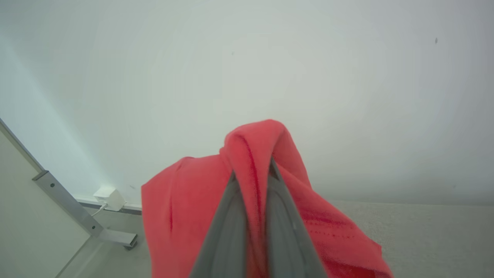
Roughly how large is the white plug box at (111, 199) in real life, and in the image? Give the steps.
Physical span ~ 12.5 cm
Endpoints: (100, 188), (120, 209)
Span in pixels = sqrt((120 - 100)**2 + (209 - 188)**2) = 29 px
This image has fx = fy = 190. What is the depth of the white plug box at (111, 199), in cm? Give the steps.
Depth = focal length * physical span / span in pixels = 190 * 12.5 / 29 = 81.9 cm
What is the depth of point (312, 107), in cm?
40.6
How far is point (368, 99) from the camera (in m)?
0.370
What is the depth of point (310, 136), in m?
0.442
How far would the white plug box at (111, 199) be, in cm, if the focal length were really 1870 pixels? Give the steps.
Depth = focal length * physical span / span in pixels = 1870 * 12.5 / 29 = 806.0 cm
